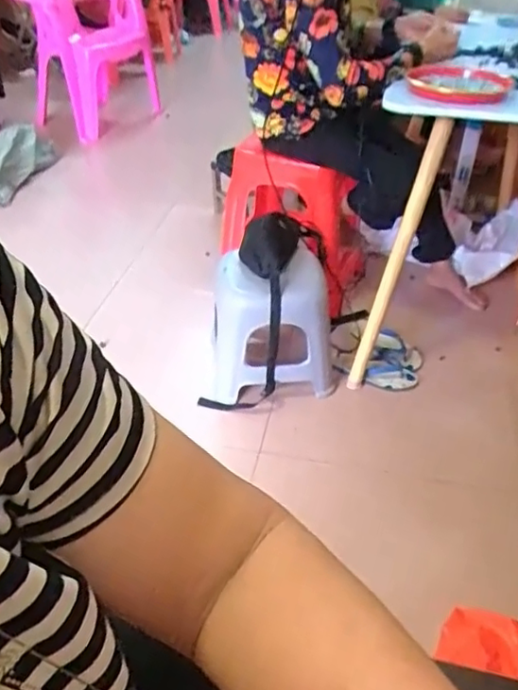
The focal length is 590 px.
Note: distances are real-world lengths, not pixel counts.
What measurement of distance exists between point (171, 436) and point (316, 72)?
3.807ft

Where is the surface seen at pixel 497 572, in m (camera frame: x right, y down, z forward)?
(0.523, 0.498, 1.291)

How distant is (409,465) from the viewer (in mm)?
1436

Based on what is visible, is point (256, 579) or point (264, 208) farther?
point (264, 208)

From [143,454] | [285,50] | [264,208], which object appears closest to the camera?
[143,454]

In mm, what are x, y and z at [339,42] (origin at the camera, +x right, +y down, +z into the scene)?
(164, -617, 1183)

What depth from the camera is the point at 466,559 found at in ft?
4.369

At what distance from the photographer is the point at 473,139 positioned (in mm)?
2049

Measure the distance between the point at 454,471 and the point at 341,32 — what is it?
39.76 inches

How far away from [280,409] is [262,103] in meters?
0.765

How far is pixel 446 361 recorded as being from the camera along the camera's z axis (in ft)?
5.432

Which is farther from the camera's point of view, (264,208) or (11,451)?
(264,208)

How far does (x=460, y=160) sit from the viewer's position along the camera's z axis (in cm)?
215.6

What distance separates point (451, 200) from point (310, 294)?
4.100 feet

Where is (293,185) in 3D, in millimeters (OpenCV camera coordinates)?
(95, -440, 1611)

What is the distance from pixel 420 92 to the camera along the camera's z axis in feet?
3.888

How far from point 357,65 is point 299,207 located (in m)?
0.815

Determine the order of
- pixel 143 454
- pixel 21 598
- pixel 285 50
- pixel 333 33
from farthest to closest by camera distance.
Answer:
pixel 285 50 > pixel 333 33 > pixel 143 454 > pixel 21 598

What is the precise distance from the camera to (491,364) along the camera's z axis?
1.627 m

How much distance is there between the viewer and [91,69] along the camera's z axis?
260.7 cm

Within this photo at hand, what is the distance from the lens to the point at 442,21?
6.108 feet

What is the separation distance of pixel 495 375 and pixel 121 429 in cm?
151.5

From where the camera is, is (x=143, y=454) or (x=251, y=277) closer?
(x=143, y=454)
